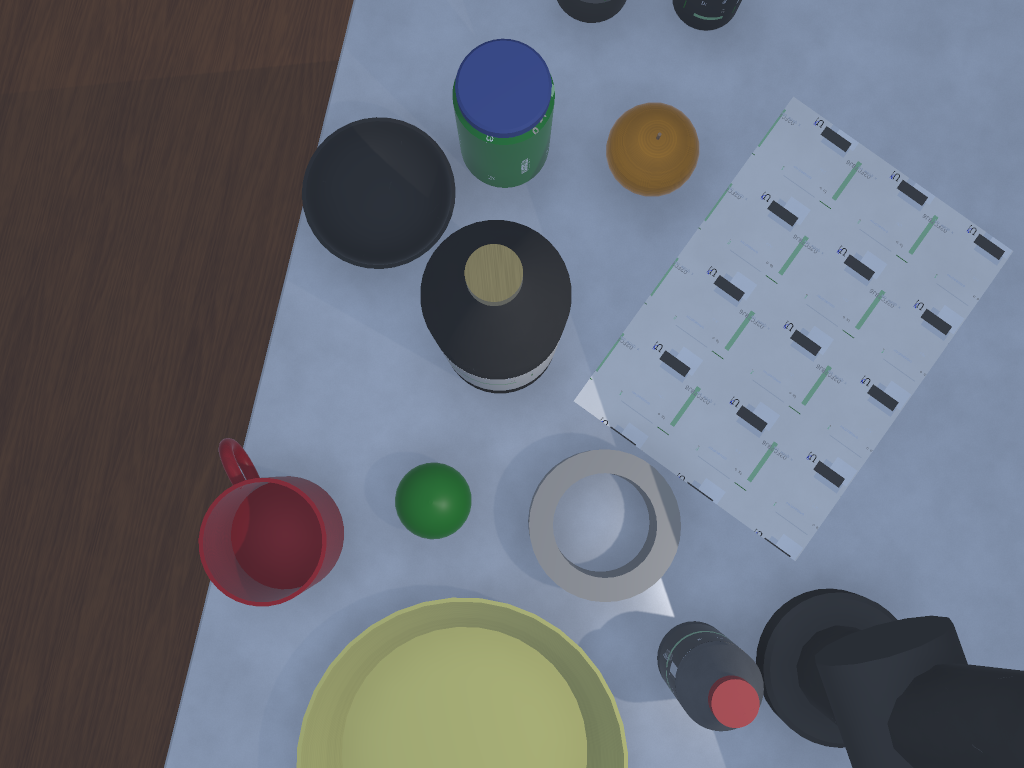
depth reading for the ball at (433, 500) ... 84 cm.
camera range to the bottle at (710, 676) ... 75 cm.
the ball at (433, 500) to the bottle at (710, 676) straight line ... 23 cm.
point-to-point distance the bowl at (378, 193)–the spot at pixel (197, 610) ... 103 cm.
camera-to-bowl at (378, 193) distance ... 91 cm.
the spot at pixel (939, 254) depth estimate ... 91 cm.
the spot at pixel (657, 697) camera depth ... 89 cm.
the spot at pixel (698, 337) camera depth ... 91 cm.
